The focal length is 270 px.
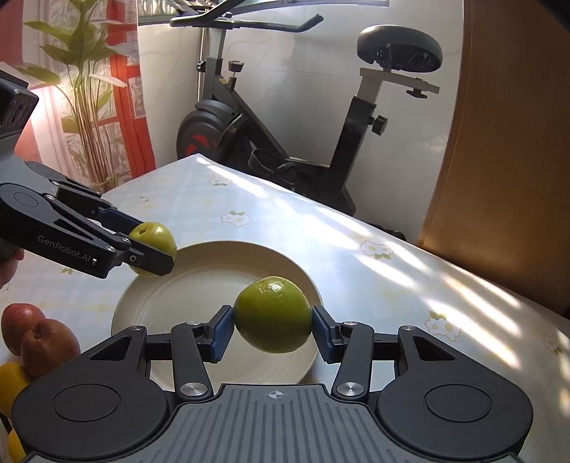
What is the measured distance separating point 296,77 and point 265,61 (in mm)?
176

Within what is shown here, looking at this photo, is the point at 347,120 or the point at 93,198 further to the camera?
the point at 347,120

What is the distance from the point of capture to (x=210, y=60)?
2.553 feet

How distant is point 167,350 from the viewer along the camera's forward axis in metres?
0.086

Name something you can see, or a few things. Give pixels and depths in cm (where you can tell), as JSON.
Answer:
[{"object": "yellow fruit", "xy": [11, 384]}, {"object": "exercise bike", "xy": [348, 142], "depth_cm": 67.7}]

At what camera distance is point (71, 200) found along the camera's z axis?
169mm

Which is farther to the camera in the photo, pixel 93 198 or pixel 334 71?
pixel 334 71

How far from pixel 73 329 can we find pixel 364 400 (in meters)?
0.309

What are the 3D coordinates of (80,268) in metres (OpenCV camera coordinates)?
(-0.107, 0.011, 0.119)

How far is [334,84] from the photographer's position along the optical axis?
2.812 ft

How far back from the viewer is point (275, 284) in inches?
5.15

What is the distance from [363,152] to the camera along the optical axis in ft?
3.110

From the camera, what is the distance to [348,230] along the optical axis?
14.66 inches

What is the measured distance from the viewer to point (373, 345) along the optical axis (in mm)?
81

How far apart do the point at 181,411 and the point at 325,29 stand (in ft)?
3.662

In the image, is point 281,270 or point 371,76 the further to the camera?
point 371,76

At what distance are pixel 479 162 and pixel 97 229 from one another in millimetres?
402

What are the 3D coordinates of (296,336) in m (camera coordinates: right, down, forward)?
(0.011, 0.042, 0.126)
